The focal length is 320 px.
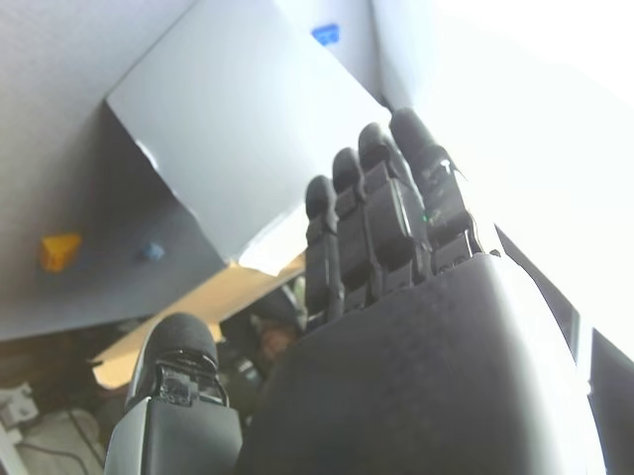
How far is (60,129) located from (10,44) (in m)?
0.07

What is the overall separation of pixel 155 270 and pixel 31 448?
0.46m

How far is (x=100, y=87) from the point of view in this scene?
236 mm

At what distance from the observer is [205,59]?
22.8 cm

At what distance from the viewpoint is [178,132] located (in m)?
0.23

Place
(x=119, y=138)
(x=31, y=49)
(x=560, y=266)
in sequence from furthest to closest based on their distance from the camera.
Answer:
1. (x=560, y=266)
2. (x=119, y=138)
3. (x=31, y=49)

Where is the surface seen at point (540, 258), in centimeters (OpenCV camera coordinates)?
(31.5, 0.9, 50.9)

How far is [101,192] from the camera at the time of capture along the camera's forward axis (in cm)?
31.6

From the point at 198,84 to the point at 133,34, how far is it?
0.06m

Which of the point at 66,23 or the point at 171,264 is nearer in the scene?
the point at 66,23

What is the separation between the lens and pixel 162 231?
1.432ft

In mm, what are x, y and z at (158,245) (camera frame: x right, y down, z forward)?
(-254, -10, 457)

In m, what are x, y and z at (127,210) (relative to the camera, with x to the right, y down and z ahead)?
(-0.234, -0.047, 0.359)

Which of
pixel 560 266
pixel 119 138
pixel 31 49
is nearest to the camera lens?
pixel 31 49

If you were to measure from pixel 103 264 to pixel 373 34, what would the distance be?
1.455ft

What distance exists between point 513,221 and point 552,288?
0.12 m

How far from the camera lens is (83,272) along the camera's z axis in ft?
1.30

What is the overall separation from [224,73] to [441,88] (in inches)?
10.63

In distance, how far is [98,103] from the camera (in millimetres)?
243

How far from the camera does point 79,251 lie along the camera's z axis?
14.23 inches

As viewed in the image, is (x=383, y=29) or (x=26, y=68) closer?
(x=26, y=68)

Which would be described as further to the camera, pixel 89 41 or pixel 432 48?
pixel 432 48

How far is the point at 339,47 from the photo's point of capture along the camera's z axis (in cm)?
37.5
